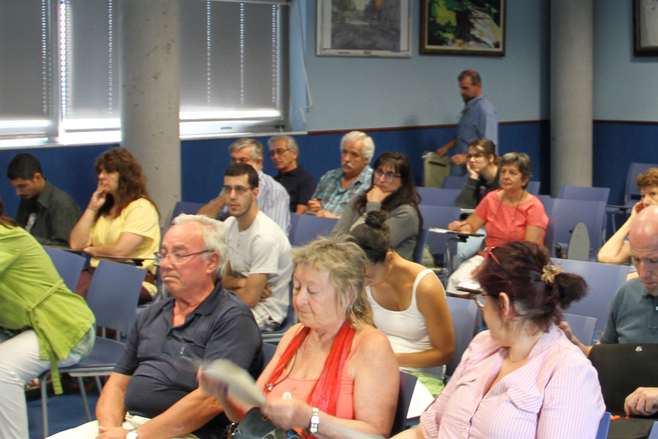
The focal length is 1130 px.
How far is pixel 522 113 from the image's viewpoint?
1202 cm

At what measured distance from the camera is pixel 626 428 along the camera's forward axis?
324 cm

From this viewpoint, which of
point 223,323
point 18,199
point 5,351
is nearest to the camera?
point 223,323

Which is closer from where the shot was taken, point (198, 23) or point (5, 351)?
point (5, 351)

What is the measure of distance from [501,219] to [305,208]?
184 cm

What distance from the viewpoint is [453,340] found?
416 centimetres

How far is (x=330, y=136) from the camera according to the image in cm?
1017

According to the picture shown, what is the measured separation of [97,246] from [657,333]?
3.80 metres

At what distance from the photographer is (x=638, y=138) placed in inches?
465

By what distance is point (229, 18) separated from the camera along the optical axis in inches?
378

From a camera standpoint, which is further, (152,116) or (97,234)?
(152,116)

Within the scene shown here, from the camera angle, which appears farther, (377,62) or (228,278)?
(377,62)

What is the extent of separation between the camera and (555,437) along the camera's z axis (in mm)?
2826

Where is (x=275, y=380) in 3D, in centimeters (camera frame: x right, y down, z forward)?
(-15, 47, 342)

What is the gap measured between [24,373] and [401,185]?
2.25 metres

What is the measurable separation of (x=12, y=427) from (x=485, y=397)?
261 cm

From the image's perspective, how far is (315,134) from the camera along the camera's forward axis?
33.0 ft

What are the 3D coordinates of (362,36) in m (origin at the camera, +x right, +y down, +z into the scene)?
(0.31, -1.68, 10.34)

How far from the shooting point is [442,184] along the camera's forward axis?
10.4 metres

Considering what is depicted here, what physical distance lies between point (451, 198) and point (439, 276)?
1888mm

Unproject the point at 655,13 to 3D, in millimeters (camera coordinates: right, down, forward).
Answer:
(3423, -2151, 11549)

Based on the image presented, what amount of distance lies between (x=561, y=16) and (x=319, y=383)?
9.10 metres

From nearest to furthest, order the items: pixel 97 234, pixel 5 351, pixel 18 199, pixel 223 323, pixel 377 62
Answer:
pixel 223 323, pixel 5 351, pixel 97 234, pixel 18 199, pixel 377 62
